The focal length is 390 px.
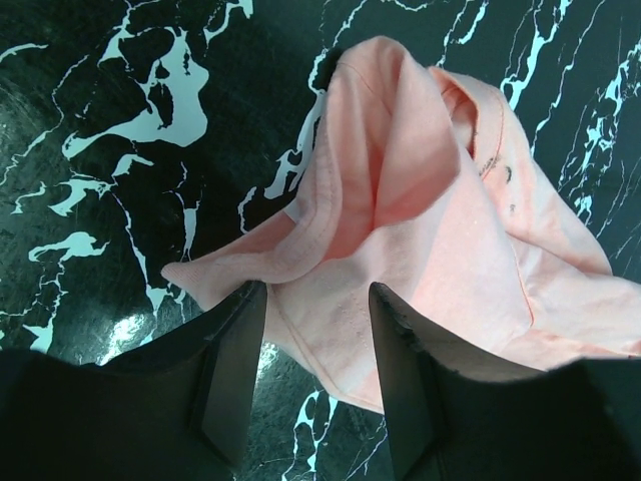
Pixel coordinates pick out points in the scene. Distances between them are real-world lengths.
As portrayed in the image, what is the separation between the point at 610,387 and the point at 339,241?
0.429 ft

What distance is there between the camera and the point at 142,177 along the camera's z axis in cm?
14.2

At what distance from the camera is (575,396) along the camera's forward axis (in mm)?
37

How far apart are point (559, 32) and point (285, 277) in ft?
0.74

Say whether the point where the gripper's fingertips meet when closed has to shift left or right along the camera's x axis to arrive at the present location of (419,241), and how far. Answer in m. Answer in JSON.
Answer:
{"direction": "right", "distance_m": 0.041}

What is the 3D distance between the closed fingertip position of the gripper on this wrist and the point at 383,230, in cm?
3.6

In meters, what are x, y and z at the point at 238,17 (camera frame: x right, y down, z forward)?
(-0.031, -0.084, 0.144)

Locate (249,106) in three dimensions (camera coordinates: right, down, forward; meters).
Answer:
(-0.029, -0.055, 0.154)

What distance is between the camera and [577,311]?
27.4 cm

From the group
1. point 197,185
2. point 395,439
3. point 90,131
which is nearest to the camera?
point 395,439

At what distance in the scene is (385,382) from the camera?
122mm

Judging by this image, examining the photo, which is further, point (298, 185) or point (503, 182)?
point (503, 182)

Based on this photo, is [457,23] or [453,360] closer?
[453,360]

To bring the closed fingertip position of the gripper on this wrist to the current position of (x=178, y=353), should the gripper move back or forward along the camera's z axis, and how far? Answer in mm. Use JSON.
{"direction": "back", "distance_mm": 70}

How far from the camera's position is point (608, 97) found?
0.913 feet

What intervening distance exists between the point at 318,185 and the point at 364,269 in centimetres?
3.7

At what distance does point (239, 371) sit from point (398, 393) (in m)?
0.04

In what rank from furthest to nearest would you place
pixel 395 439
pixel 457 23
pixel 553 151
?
pixel 553 151, pixel 457 23, pixel 395 439

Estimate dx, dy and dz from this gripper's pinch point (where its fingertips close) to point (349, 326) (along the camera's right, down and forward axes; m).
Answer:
(0.013, 0.015, 0.013)

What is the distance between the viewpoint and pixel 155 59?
0.13 m

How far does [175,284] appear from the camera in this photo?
151 mm

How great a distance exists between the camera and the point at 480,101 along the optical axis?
0.613 ft

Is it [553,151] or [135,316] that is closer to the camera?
[135,316]

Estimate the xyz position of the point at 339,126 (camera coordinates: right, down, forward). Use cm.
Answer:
(0.7, -4.9, 16.2)

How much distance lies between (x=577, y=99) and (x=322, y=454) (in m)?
0.28

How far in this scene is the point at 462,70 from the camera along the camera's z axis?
0.669 ft

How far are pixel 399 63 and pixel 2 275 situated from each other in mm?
162
